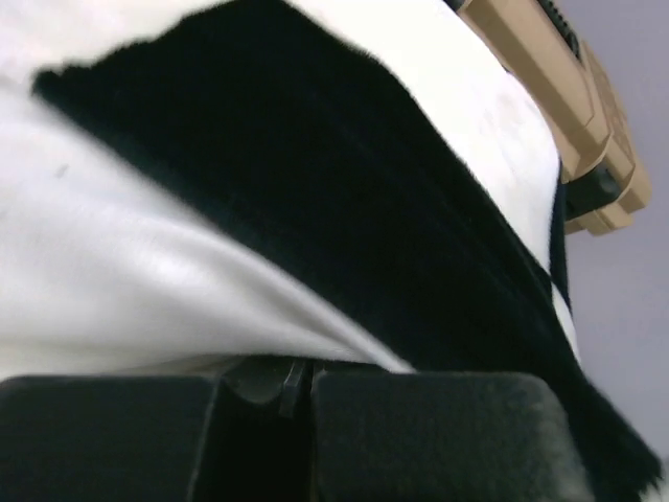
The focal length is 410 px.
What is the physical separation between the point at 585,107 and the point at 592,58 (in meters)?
0.17

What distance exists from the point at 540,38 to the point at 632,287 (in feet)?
1.39

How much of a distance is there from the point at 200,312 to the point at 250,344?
1.3 centimetres

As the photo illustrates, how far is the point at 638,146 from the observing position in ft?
1.88

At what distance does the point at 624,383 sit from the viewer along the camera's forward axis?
0.63 metres

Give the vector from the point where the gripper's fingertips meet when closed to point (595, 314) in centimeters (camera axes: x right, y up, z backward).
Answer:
(41.5, -7.3, -49.4)

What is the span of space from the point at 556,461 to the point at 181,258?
0.245ft

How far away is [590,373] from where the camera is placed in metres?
0.66

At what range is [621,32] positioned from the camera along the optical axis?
0.56 meters

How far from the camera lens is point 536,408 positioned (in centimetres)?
3.2

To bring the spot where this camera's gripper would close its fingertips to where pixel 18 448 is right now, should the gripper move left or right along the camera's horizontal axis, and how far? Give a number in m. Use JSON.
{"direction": "left", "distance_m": 0.017}

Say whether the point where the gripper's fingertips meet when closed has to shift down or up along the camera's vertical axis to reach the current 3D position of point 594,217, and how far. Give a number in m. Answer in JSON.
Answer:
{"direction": "up", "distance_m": 0.061}

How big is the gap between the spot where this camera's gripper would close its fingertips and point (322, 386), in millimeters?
116

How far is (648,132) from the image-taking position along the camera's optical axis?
560 mm

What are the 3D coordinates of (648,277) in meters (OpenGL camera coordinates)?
(0.452, -0.031, -0.589)

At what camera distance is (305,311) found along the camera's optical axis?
0.09 metres

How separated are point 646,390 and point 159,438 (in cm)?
78.4

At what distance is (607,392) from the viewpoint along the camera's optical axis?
651 millimetres

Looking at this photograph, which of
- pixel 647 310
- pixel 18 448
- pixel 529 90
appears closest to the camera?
pixel 18 448

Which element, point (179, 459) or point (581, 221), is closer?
point (179, 459)

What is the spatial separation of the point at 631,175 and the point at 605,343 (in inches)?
13.27

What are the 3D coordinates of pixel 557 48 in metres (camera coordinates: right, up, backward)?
(0.210, 0.199, -0.388)

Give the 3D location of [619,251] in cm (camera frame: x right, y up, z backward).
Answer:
(42.1, 0.7, -60.6)

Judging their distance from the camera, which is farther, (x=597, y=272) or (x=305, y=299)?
(x=597, y=272)

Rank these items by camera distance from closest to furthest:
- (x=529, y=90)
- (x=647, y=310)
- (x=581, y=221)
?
(x=529, y=90) < (x=581, y=221) < (x=647, y=310)

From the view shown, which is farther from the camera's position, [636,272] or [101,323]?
[636,272]

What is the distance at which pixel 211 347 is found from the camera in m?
0.09
